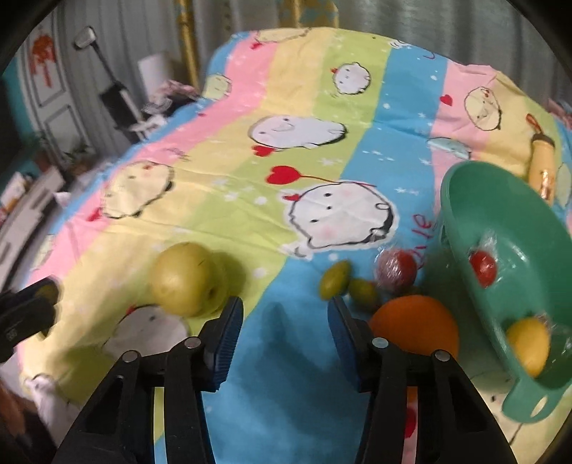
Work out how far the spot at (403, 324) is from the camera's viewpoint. 90 millimetres
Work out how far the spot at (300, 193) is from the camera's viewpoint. 232 millimetres
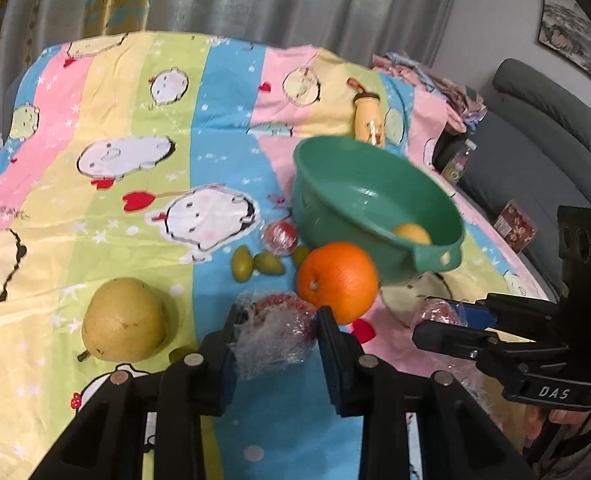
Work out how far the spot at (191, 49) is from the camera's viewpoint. 371 millimetres
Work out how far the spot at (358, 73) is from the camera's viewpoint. 539 millimetres
